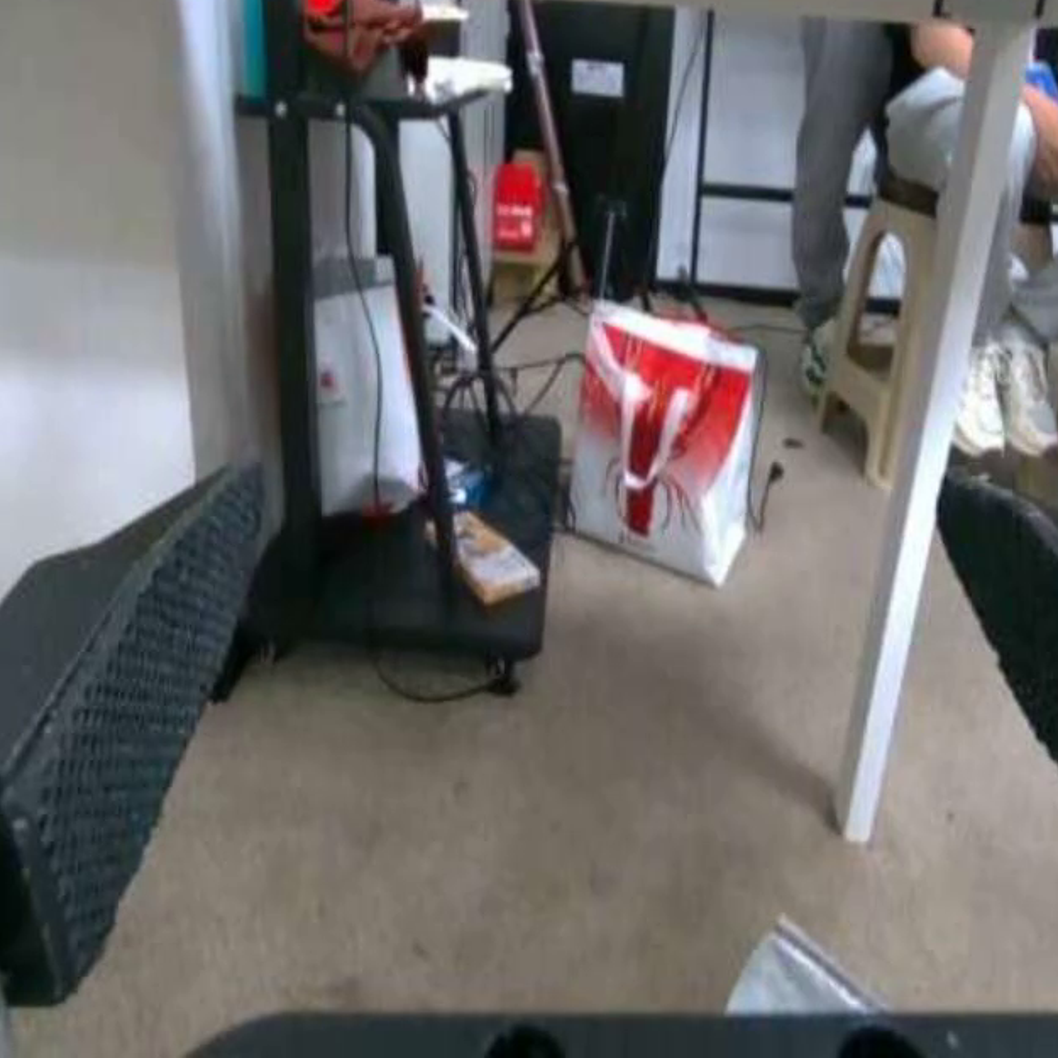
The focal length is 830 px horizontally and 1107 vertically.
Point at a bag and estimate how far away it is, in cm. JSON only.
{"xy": [669, 386], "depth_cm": 133.5}
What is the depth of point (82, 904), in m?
0.073
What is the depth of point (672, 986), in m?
0.788
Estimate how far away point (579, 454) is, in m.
1.453
